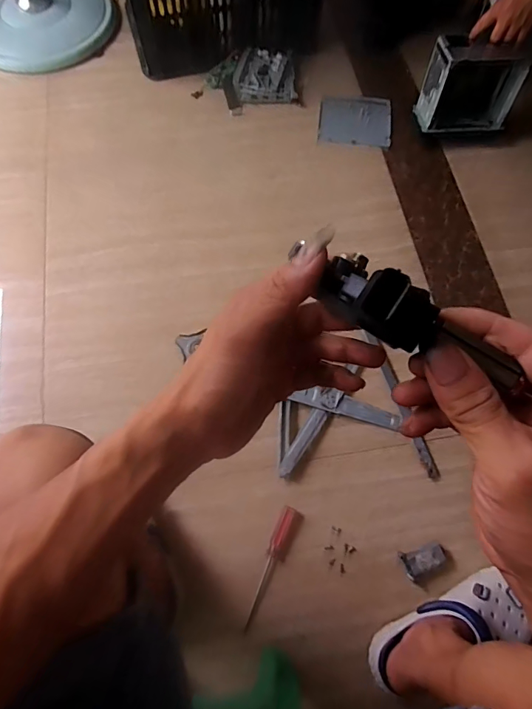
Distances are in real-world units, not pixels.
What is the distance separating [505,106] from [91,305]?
3.415ft

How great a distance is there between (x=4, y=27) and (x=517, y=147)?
1.46 meters

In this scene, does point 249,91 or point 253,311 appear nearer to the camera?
point 253,311

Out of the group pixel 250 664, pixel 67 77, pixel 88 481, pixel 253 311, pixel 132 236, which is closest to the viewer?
pixel 253 311

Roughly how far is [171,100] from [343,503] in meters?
1.07

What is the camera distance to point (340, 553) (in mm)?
730

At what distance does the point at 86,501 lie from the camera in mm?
241

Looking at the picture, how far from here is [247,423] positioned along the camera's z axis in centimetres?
27.4

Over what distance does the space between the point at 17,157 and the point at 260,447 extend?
0.96 metres

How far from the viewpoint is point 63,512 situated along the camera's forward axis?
24.1 cm

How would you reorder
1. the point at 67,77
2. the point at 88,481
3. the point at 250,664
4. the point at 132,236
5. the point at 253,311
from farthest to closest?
the point at 67,77 → the point at 132,236 → the point at 250,664 → the point at 88,481 → the point at 253,311

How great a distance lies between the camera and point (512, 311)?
2.949ft

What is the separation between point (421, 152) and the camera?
1.04m

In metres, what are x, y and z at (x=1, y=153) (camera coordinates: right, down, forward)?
(-0.675, -0.513, 1.091)

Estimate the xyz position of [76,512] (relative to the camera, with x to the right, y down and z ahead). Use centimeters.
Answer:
(-10.6, 8.9, 24.0)

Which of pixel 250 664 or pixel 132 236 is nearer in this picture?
pixel 250 664

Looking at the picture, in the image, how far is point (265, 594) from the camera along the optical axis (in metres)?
0.71

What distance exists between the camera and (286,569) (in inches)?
28.43

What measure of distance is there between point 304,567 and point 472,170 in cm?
107.2

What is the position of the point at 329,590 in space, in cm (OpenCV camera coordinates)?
(10.6, 39.3, 71.3)

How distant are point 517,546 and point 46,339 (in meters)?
0.91

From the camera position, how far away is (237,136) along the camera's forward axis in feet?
3.59

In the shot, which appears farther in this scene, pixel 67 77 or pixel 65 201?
pixel 67 77
